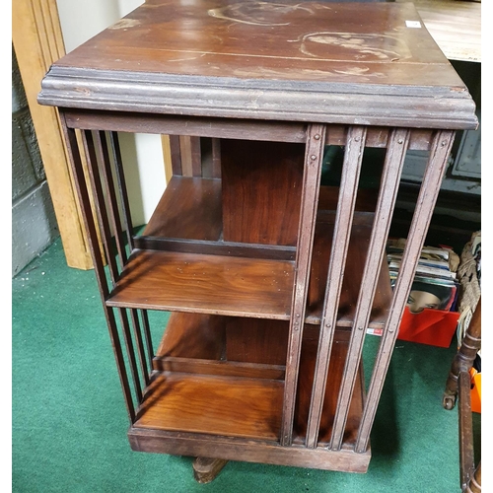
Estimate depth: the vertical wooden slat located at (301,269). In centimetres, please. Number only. 108.0
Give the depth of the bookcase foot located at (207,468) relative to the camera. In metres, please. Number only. 1.363
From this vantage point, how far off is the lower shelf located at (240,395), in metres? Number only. 1.370
